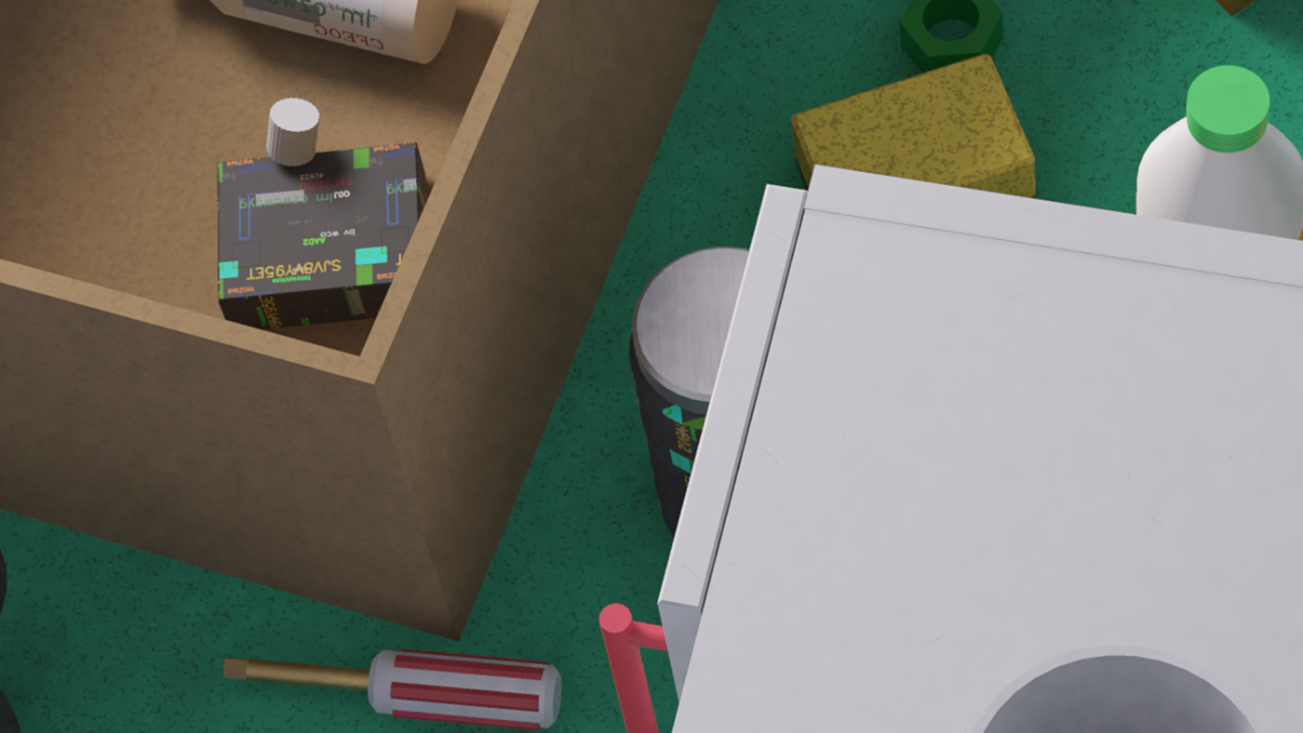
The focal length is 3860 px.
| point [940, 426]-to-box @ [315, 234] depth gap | 0.38 metres |
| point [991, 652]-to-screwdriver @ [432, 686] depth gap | 0.32 metres |
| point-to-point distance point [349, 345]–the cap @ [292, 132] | 0.09 metres |
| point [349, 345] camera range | 1.63 metres |
